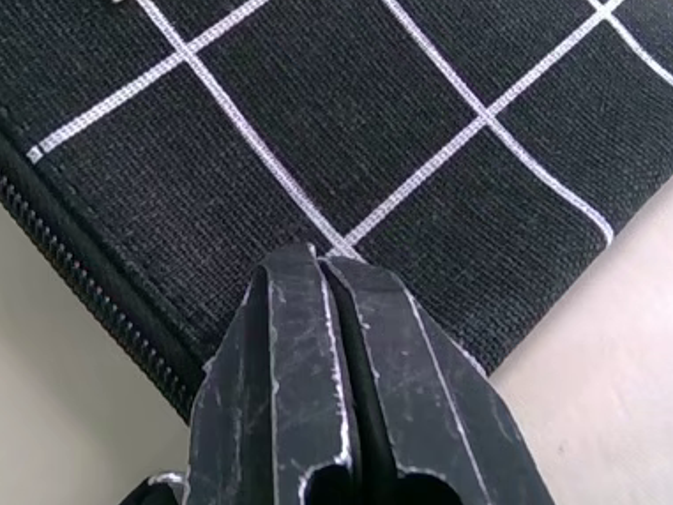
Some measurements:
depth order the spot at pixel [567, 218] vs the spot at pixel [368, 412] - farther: The spot at pixel [567, 218]
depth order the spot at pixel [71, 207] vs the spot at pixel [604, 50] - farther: The spot at pixel [604, 50]
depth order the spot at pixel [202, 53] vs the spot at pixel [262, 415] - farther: The spot at pixel [202, 53]
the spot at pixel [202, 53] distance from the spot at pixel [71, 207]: 0.032 m
